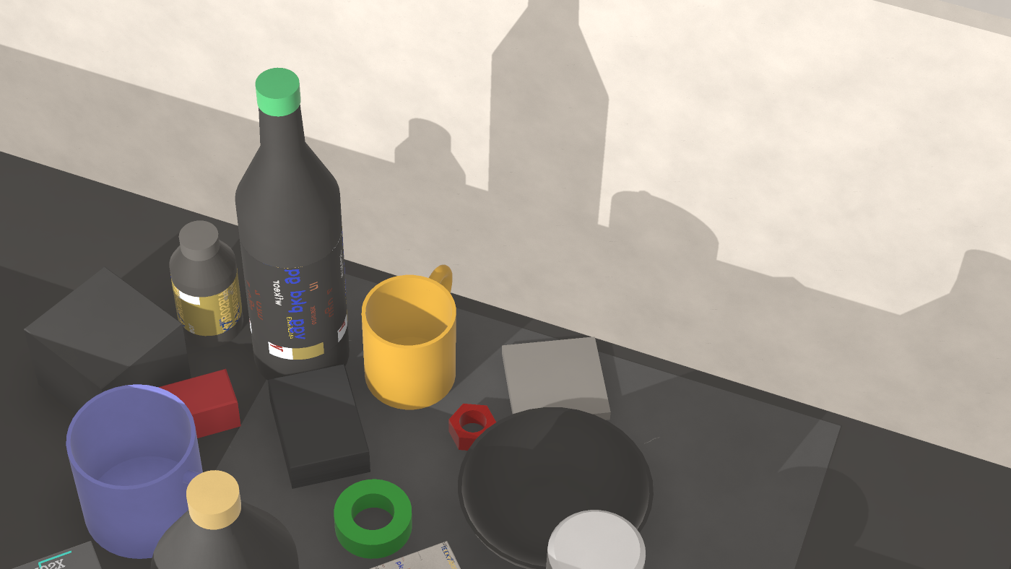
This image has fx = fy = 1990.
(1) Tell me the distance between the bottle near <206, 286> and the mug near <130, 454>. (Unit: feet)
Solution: 0.5 feet
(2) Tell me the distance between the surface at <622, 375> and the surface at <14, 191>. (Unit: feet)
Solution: 1.8 feet
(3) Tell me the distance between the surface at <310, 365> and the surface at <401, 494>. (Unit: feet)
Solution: 0.4 feet
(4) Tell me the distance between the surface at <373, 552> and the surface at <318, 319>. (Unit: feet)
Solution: 0.6 feet
